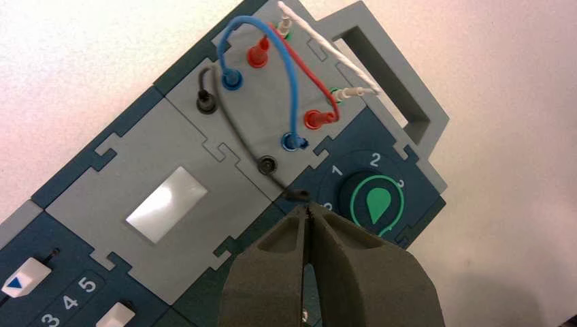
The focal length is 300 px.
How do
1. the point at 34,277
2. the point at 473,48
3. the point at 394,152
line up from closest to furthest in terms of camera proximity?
the point at 34,277 → the point at 394,152 → the point at 473,48

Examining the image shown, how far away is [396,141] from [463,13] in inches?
8.37

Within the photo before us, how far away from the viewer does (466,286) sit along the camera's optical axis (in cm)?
37.2

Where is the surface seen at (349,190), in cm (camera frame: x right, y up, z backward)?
(4.4, -1.9, -21.2)

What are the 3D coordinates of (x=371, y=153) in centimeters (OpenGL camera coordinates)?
(6.5, 0.9, -23.0)

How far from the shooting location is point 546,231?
0.39m

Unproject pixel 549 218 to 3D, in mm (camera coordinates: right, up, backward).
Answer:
(352, -72, -392)

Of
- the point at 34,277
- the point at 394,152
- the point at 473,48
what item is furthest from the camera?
the point at 473,48

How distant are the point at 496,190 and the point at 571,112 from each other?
0.15 m

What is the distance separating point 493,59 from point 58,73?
453mm

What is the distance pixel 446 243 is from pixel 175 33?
377 mm

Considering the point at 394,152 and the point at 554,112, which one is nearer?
the point at 394,152

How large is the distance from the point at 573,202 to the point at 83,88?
59.8 centimetres

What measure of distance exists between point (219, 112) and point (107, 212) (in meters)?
0.10

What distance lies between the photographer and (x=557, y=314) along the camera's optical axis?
1.360 feet

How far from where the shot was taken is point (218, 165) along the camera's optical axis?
20.5 cm

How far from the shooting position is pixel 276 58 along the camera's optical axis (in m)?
0.21

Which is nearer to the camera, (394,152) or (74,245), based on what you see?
(74,245)

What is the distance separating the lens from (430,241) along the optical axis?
0.35 m

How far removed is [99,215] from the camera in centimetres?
18.9

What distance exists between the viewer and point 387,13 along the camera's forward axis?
12.21 inches

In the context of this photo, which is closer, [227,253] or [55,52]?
[227,253]

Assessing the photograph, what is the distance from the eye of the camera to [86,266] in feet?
0.62
